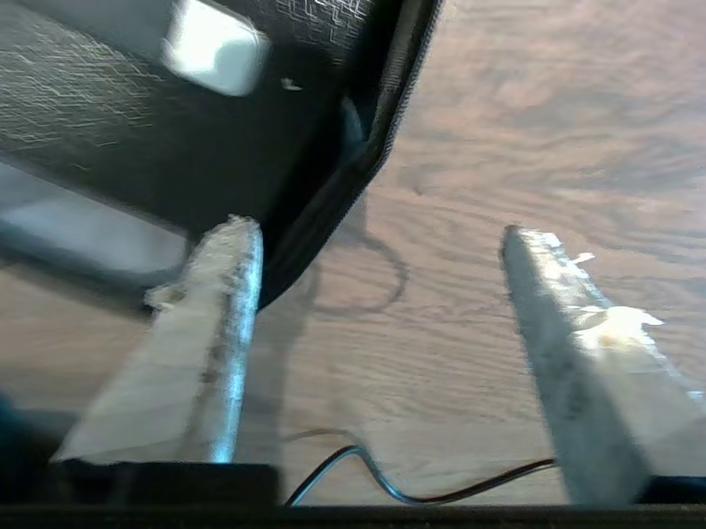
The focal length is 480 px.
Question: Camera-wise, the spot at column 348, row 126 or the spot at column 437, row 343, which is closer?
Answer: I'd say the spot at column 348, row 126.

Question: Compute the depth of the spot at column 386, row 209 in camera coordinates.
Answer: It's about 33.3 centimetres away.

Question: Quick one: the spot at column 449, row 481 nearer the lens than the spot at column 89, row 175? Yes or no?
Answer: no

